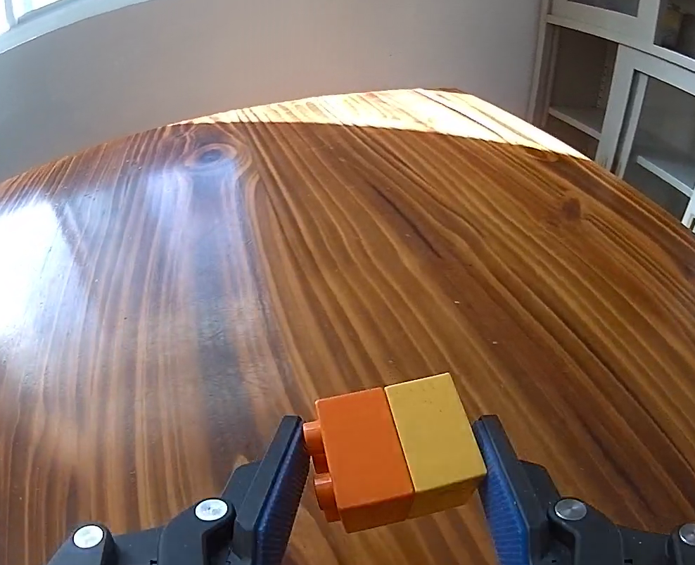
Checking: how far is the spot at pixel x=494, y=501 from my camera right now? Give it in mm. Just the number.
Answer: 87
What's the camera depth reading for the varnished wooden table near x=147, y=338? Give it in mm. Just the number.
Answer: 254
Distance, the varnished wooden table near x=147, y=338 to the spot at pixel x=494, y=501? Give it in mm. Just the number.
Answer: 234
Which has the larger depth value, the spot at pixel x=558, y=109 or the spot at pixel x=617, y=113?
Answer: spot at pixel x=558, y=109
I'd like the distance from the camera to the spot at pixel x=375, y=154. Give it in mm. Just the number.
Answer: 461
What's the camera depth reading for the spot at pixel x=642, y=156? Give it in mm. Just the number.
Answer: 1031
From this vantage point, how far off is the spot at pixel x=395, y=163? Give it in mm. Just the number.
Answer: 443
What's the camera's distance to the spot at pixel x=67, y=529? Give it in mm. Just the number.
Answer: 154
